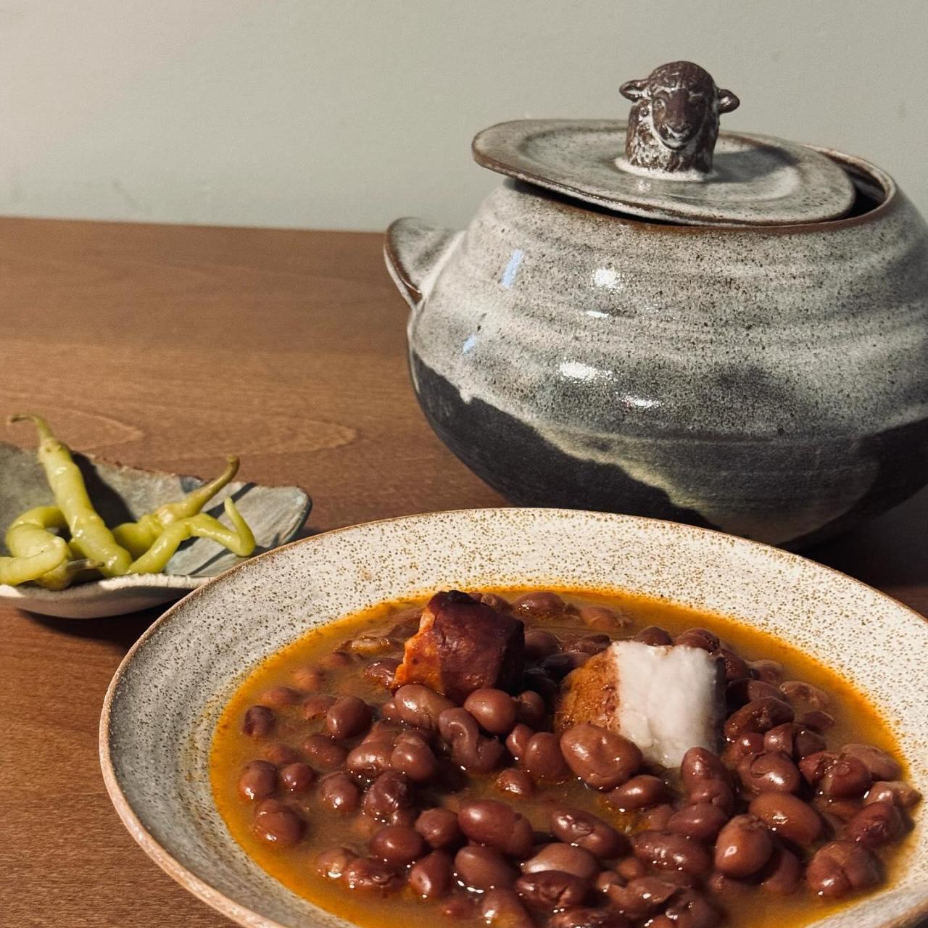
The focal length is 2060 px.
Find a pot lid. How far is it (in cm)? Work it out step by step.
Position in the image: (671, 159)
Edges: (476, 136), (852, 186)
Size in the image = sqrt((852 - 476)**2 + (186 - 136)**2) = 379 px
Physical size ~ 12.9 cm
Depth = focal length * physical size / size in the image = 2060 * 12.9 / 379 = 70.1 cm
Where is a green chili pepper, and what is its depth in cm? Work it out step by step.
Position in the image: (77, 504)
Edges: (29, 415), (116, 574)
Size in the image = sqrt((116 - 29)**2 + (574 - 415)**2) = 181 px
Physical size ~ 6.3 cm
Depth = focal length * physical size / size in the image = 2060 * 6.3 / 181 = 71.7 cm
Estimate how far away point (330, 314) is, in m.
0.991
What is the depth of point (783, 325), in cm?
66.8
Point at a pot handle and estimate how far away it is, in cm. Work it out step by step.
Position in the image: (417, 256)
Edges: (410, 308), (423, 222)
Size in the image = sqrt((423 - 410)**2 + (308 - 222)**2) = 87 px
Physical size ~ 3.2 cm
Depth = focal length * physical size / size in the image = 2060 * 3.2 / 87 = 75.8 cm
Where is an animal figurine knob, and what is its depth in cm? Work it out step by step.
Position in the image: (675, 119)
Edges: (653, 171), (697, 64)
Size in the image = sqrt((697 - 653)**2 + (171 - 64)**2) = 116 px
Physical size ~ 3.9 cm
Depth = focal length * physical size / size in the image = 2060 * 3.9 / 116 = 69.3 cm
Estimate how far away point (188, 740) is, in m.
0.588
